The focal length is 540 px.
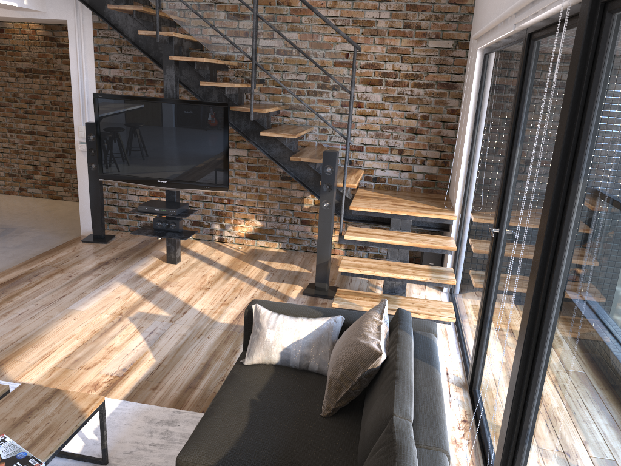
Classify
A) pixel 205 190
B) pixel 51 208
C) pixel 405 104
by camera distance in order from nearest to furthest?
pixel 205 190 < pixel 405 104 < pixel 51 208

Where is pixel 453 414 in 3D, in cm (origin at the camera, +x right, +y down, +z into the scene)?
(80, 96, 300)

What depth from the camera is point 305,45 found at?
4.16m

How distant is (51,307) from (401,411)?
3115 mm

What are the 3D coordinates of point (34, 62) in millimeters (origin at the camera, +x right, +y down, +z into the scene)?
(-3814, -2469, 7442)

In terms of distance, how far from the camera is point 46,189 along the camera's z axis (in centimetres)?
795

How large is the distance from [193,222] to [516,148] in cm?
380

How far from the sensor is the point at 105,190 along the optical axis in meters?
5.85

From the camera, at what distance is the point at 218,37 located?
4251 millimetres

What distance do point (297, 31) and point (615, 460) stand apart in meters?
3.65

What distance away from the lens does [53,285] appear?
173 inches

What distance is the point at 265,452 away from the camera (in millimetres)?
2058

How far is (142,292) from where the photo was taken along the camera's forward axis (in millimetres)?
4364

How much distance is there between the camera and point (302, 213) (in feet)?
18.2

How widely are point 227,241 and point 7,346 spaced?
8.72 ft

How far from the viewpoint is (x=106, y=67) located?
17.9 feet

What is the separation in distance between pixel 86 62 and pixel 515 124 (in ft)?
14.7

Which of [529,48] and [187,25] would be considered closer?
[529,48]

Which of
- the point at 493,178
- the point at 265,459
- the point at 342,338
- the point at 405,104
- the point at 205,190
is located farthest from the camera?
the point at 405,104

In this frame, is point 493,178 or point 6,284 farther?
point 6,284

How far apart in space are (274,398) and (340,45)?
145 inches

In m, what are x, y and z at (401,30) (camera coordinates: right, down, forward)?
(0.83, -1.92, 4.90)

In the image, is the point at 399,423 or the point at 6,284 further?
the point at 6,284
